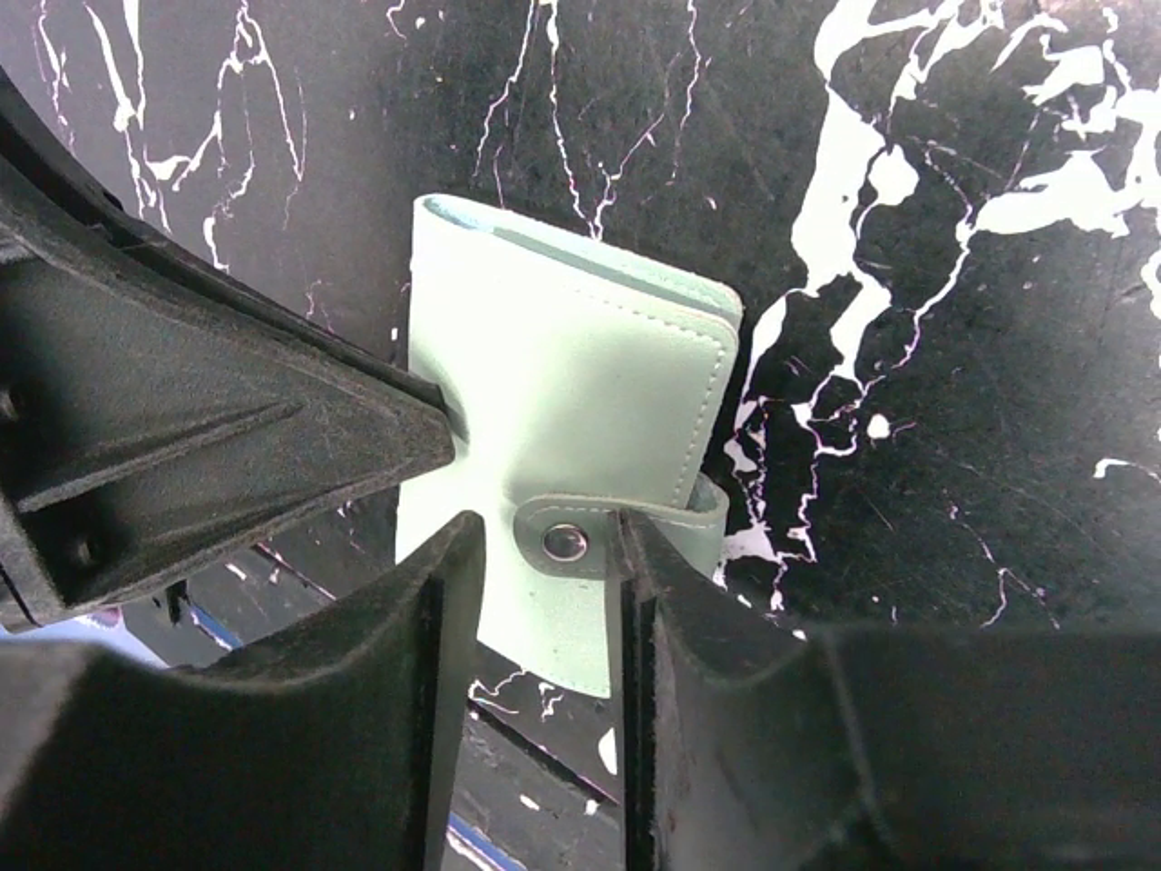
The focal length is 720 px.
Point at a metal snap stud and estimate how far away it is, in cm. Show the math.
Location: (566, 543)
Endpoints: (543, 543), (588, 543)
Size in pixels = 588 - 543 = 45 px
True size ~ 1.0 cm
Distance from the camera = focal length * true size / size in pixels = 720 * 1.0 / 45 = 16.0 cm
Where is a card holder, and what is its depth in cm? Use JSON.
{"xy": [577, 354], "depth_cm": 13.9}
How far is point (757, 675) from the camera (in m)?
0.042
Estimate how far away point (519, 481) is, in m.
0.158
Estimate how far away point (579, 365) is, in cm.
14.0
